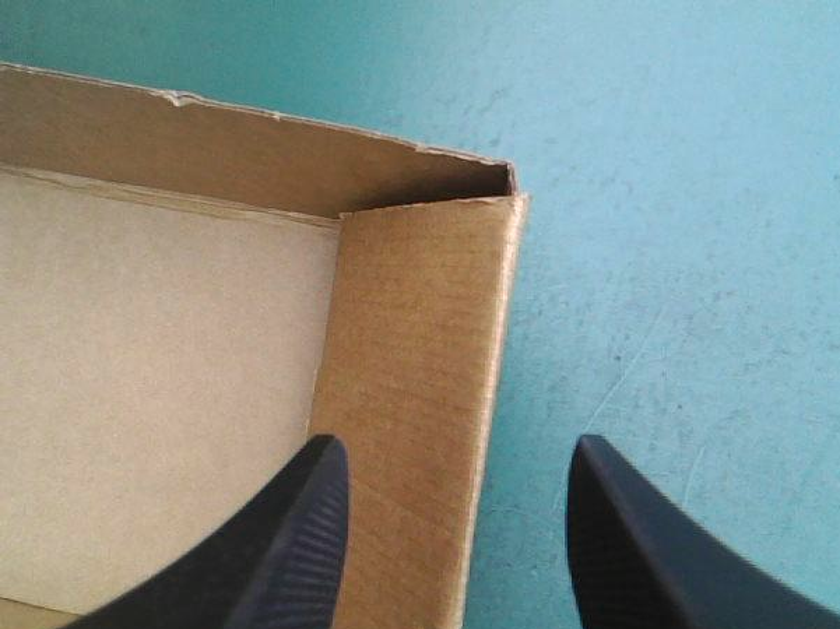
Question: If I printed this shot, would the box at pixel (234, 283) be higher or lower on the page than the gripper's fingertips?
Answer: Higher

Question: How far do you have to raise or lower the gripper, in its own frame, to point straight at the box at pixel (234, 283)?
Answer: Down by 23 millimeters

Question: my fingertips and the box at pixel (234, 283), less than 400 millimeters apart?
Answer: Yep

